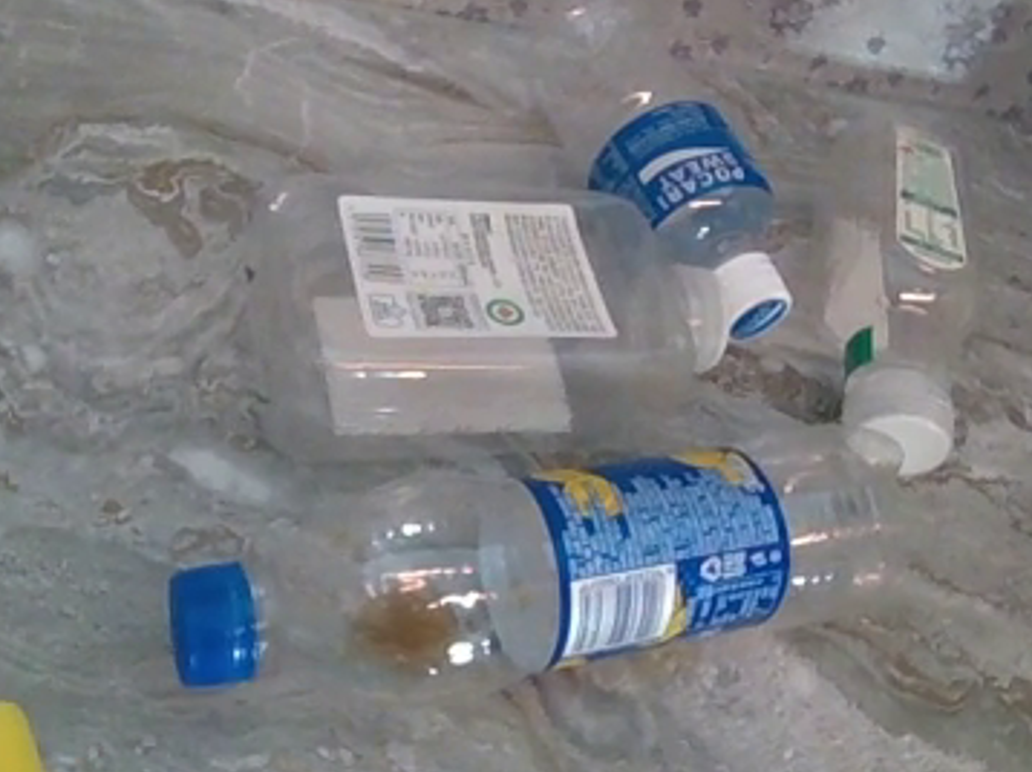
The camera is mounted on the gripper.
Q: Give the 3D distance separating the blue-labelled bottle at (575, 566) and the white-capped bottle at (906, 301).
A: 0.207 m.
Q: Tell me how wide the blue-labelled bottle at (575, 566) is.
A: 0.052 m.
Q: The white-capped bottle at (906, 301) vs the blue-labelled bottle at (575, 566), which is nearer the lens?
A: The blue-labelled bottle.
Q: Can you tell how far the small blue bottle at (681, 185) is from the camera?
A: 0.428 m.
